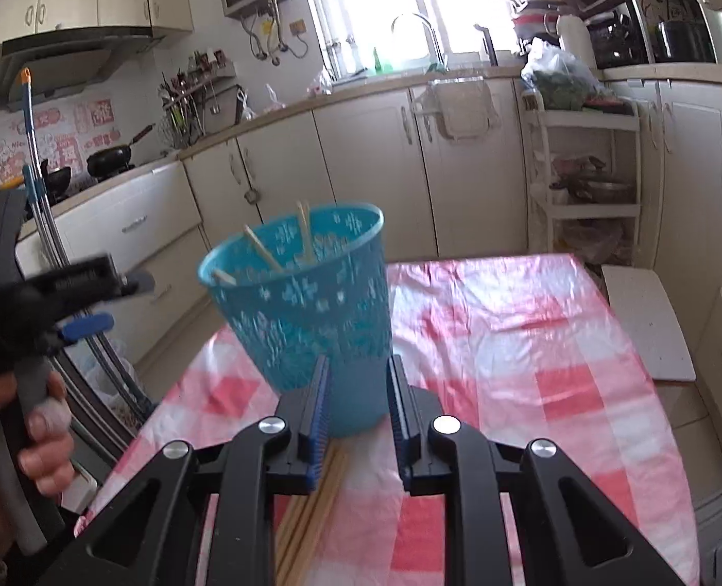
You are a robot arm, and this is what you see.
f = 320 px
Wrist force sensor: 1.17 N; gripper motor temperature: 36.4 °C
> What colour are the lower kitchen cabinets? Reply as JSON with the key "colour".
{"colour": "white"}
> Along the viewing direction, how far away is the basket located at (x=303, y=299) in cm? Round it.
17
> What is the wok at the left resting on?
The wok is on the stove on the counter.
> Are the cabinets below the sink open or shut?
Shut
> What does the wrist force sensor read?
The wrist force sensor reads 1.17 N.
